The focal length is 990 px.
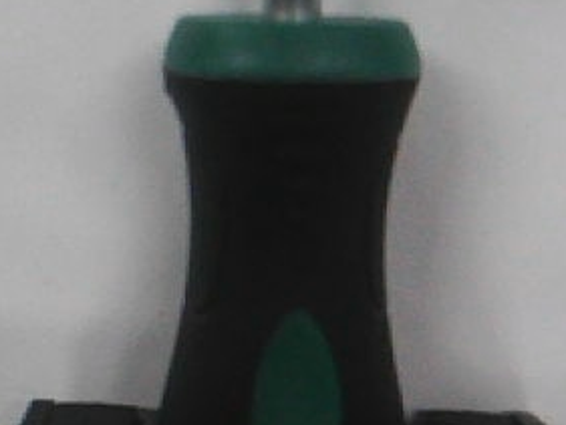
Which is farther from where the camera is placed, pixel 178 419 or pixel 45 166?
pixel 45 166

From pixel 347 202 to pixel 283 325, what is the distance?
0.045 ft

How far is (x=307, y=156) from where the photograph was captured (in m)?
0.095

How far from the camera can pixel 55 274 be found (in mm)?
130

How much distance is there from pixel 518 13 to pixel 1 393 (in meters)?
0.084

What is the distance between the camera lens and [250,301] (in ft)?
0.320

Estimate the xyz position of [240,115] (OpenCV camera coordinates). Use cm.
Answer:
(-0.4, -0.9, 9.4)

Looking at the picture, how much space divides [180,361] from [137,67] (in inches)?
1.54

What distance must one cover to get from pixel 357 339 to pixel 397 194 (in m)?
0.030

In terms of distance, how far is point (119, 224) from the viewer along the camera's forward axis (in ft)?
0.418

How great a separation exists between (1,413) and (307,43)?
0.074 meters

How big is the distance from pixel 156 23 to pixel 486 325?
0.185 feet

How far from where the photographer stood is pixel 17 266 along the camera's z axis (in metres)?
0.130

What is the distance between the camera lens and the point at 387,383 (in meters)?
0.102

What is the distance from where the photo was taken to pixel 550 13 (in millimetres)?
117

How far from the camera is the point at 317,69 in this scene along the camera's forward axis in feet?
0.305

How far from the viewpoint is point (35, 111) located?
124 millimetres

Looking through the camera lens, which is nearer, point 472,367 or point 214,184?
point 214,184

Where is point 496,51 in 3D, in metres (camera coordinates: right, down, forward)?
(0.025, -0.019, 0.118)

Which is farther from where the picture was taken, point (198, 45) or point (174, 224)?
point (174, 224)

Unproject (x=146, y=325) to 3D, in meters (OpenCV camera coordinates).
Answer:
(-0.018, 0.015, 0.131)
